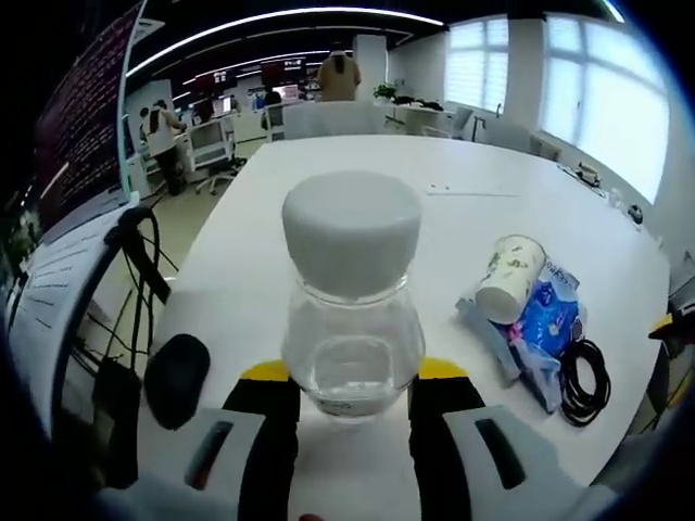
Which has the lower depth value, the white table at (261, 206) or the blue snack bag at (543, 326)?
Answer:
The nearer one is the blue snack bag.
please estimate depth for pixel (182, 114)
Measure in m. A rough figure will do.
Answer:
Depth: 2.12 m.
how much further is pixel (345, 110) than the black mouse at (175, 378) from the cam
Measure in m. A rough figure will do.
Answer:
Depth difference is 0.75 m.
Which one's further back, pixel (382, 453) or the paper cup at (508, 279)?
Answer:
The paper cup at (508, 279) is the more distant one.
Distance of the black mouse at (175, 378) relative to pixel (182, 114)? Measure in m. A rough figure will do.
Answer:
That's roughly 3.78 m.
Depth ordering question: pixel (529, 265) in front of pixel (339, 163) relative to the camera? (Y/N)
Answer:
Y
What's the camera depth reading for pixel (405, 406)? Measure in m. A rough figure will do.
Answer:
0.16 m, roughly.
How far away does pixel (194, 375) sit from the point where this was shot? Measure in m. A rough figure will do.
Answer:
It's roughly 0.15 m from the lens.
